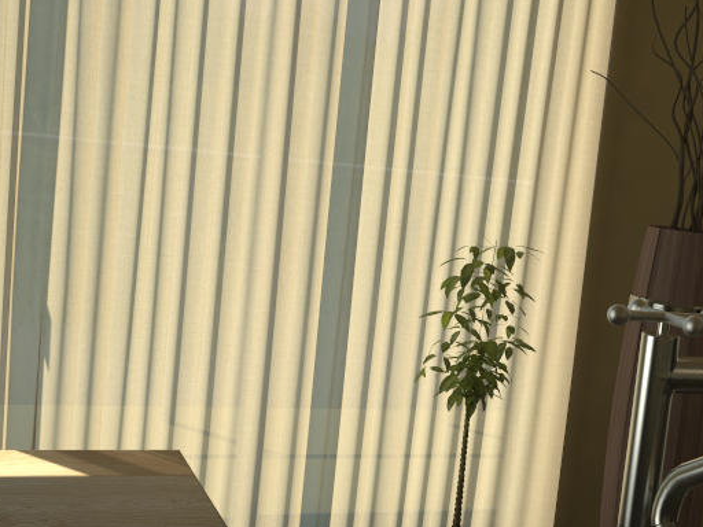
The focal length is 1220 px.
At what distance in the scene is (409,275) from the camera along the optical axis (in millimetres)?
3160

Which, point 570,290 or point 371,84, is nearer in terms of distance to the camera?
point 371,84

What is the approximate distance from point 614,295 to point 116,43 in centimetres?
150

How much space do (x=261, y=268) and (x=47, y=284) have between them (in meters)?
0.50

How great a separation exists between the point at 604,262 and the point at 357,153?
81 cm

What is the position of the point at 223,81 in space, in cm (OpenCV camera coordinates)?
(-30, -43, 296)

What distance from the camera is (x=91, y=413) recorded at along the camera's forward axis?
9.74 feet

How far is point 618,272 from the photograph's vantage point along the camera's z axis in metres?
3.40

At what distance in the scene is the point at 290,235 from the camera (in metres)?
3.05

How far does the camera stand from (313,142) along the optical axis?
306cm

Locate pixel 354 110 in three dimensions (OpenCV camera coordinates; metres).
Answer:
(0.01, -0.38, 3.08)

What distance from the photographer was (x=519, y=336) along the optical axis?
3.28 m

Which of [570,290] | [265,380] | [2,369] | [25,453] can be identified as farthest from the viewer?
[570,290]

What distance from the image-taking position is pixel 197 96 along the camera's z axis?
296 cm

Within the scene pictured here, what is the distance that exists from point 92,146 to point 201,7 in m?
0.41

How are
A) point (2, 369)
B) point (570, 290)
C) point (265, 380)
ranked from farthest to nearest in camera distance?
point (570, 290), point (265, 380), point (2, 369)

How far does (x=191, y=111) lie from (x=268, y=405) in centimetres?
75

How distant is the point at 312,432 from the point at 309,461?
0.08 m

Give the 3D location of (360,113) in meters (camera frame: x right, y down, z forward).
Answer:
(0.02, -0.37, 3.07)

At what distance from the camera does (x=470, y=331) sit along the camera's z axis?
2.63m

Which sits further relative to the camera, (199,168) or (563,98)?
(563,98)

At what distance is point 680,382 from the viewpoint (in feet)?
3.11

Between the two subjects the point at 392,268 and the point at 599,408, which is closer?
the point at 392,268
